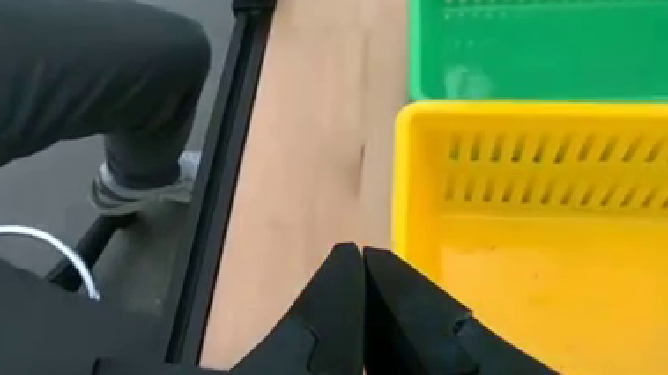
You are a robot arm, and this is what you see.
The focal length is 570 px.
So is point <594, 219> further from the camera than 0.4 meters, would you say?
no
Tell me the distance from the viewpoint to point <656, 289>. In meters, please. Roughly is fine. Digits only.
0.22
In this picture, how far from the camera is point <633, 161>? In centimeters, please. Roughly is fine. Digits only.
20
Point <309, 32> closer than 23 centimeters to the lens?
no
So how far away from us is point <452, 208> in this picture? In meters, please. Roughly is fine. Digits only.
0.23
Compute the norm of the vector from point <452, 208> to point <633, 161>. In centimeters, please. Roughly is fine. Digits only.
7
